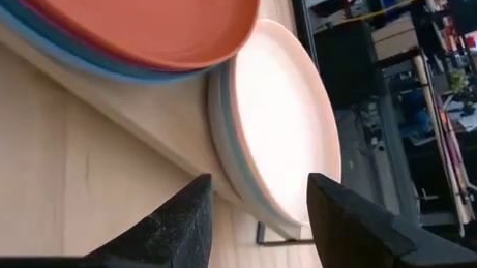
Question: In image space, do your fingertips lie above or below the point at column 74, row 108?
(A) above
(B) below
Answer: B

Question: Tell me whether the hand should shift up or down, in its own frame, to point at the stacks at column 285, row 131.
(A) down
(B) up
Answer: A

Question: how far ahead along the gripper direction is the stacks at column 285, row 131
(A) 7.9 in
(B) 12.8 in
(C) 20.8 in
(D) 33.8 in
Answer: A

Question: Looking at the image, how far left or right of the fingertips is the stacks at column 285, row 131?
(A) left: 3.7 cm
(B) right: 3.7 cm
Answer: B

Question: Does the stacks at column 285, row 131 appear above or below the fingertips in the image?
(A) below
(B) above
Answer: B

